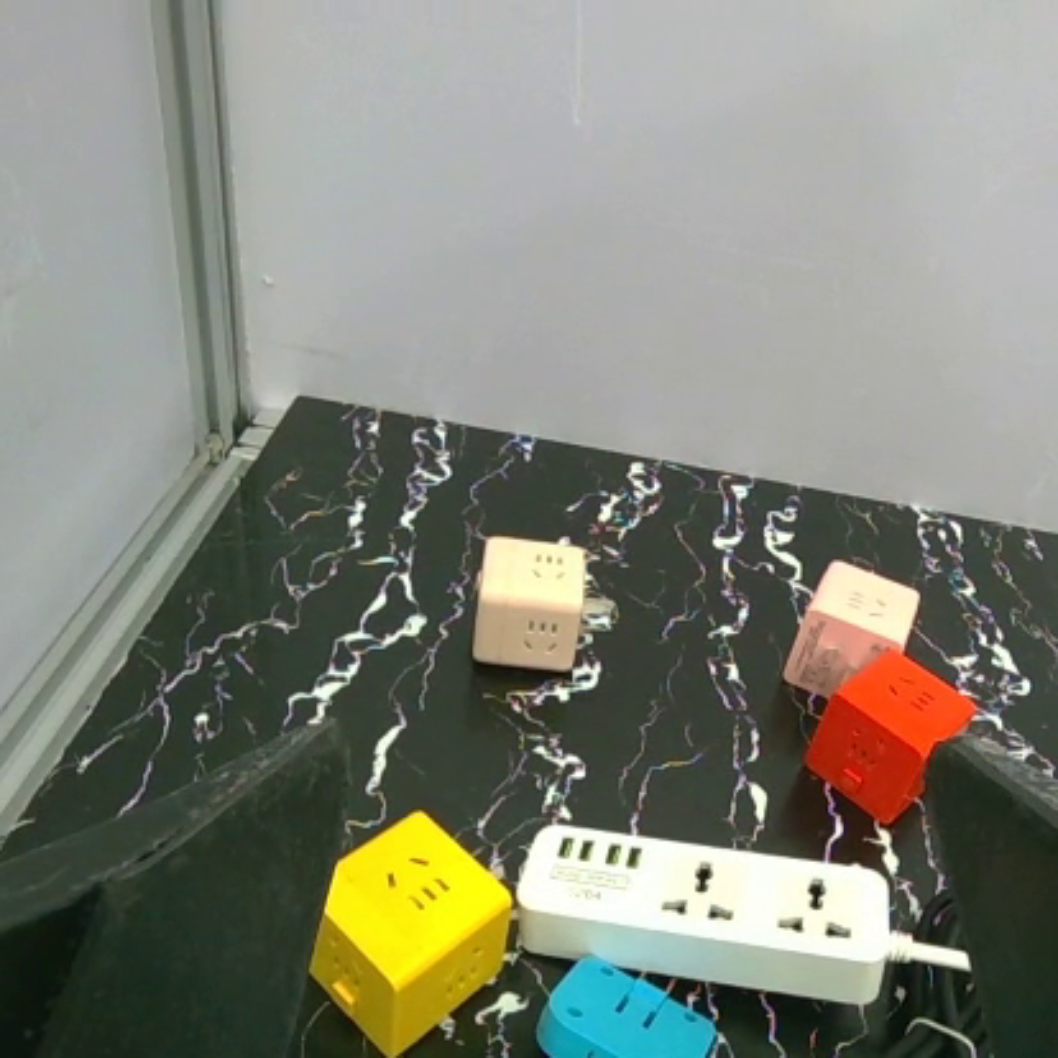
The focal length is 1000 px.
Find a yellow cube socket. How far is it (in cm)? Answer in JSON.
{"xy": [412, 931], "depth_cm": 37.2}
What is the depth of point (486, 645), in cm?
56.0
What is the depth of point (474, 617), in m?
0.604
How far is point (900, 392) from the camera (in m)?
0.750
